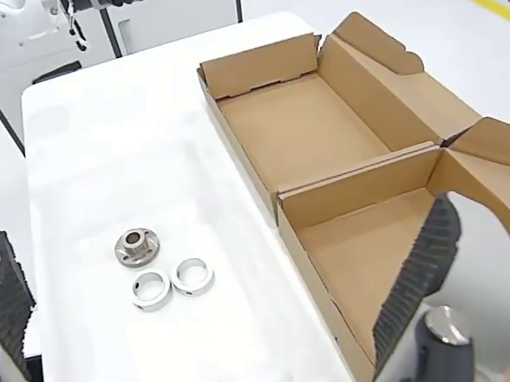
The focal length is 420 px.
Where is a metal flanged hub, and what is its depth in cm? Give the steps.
Location: (136, 247)
Edges: (116, 257), (157, 237)
Size in the image = sqrt((157 - 116)^2 + (257 - 237)^2) = 46 px
Real size: about 5.4 cm
Depth = focal length * real size / size in the image = 420 * 5.4 / 46 = 49.3 cm
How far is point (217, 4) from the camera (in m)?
1.141
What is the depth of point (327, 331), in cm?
43.0
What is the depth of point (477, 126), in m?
0.491
